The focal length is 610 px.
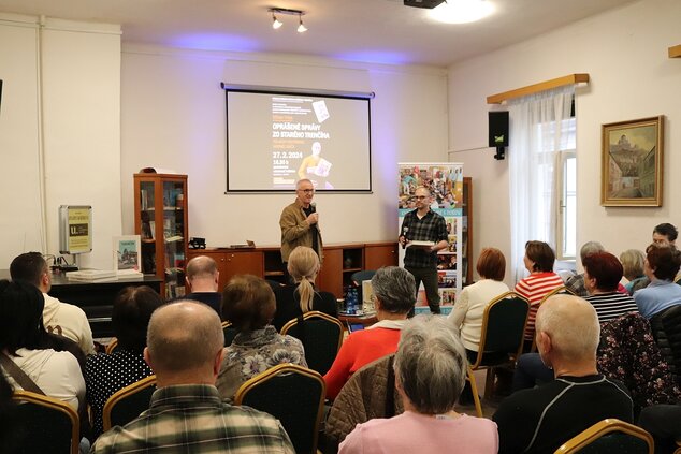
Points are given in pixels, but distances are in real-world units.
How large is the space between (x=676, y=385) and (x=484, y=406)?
185 centimetres

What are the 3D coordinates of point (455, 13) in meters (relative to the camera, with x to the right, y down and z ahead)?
(1.27, -2.36, 6.74)

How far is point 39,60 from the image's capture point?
6523 mm

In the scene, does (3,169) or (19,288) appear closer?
(19,288)

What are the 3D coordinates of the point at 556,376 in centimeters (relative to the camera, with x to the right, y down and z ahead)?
(74, 51, 208)

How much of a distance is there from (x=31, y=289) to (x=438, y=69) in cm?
809

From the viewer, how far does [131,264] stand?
5648mm

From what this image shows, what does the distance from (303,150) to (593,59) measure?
3.80 metres

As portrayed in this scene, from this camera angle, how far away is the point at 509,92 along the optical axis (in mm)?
7922

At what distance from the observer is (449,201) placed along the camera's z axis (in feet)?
27.8

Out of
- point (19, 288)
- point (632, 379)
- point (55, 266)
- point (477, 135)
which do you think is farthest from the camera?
point (477, 135)

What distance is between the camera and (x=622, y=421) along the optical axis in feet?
6.06

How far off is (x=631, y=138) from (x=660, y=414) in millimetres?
4494

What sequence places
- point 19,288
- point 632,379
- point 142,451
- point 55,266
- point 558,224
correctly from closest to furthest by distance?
point 142,451, point 19,288, point 632,379, point 55,266, point 558,224

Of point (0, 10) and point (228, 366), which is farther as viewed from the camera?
point (0, 10)

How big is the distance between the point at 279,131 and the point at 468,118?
2823mm

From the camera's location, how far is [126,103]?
24.8 ft

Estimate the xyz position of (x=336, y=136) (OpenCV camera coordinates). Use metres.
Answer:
(-0.05, -1.28, 8.65)

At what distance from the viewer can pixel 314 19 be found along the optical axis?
6.87m

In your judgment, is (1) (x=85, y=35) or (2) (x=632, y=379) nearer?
(2) (x=632, y=379)

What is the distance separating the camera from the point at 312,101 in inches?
336

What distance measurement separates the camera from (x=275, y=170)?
8312mm

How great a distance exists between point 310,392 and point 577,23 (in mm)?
6222
